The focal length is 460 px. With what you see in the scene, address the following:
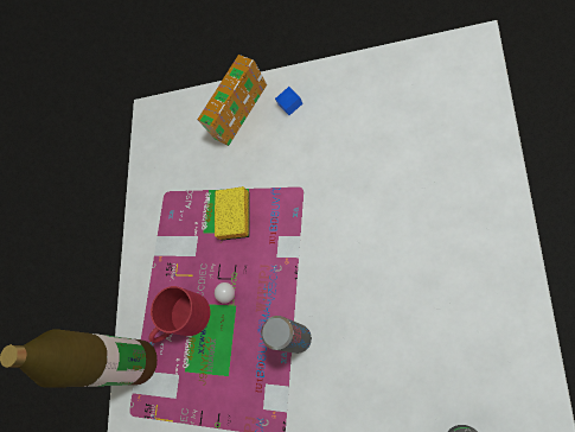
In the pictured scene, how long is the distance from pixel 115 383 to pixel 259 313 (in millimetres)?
286

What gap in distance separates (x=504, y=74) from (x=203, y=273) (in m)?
0.693

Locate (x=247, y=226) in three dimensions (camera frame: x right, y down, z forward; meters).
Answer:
(-0.081, 0.021, 0.908)

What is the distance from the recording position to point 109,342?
0.771 metres

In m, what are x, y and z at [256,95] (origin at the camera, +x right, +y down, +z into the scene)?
(-0.068, -0.261, 1.007)

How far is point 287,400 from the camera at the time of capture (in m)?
0.792

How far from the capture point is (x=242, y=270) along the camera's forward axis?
2.944ft

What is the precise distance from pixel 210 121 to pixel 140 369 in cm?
50.1

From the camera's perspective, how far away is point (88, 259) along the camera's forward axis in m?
1.966

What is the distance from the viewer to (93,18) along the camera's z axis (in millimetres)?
2449

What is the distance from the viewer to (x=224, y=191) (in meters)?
0.930

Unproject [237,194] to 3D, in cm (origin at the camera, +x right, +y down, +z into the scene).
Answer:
(-10.1, -4.4, 91.9)

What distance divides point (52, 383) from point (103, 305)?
128.1 centimetres

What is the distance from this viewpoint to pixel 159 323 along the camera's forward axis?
844 millimetres

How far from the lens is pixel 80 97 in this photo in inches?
90.21

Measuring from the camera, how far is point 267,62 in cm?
203.1
